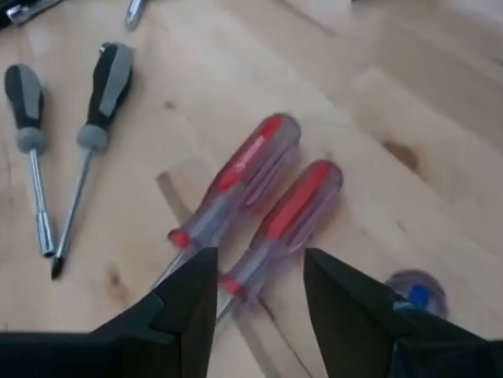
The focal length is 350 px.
Q: When the gripper slides sideways to push the ribbed black tool handle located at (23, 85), which side of the gripper leads, right or left, from the camera's view?
A: left
Q: Suppose the ribbed black tool handle gets flicked horizontally so it crosses the whole picture before leaving. Does it go right or left?
A: right
Q: If you spun the picture half a turn, which of the thin metal shaft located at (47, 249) or the ribbed black tool handle would sit lower in the frame?
A: the ribbed black tool handle
Q: Trimming one side off the image so that the thin metal shaft is cut out, which side goes, the left or right?
A: left
